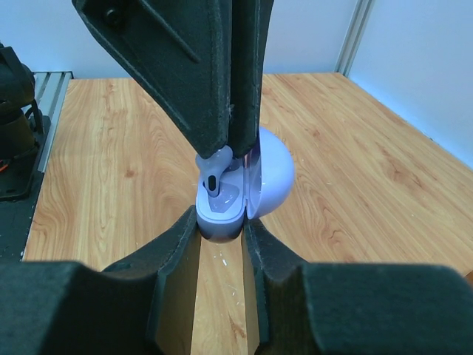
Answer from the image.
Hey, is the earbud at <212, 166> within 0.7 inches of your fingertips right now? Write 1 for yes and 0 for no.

0

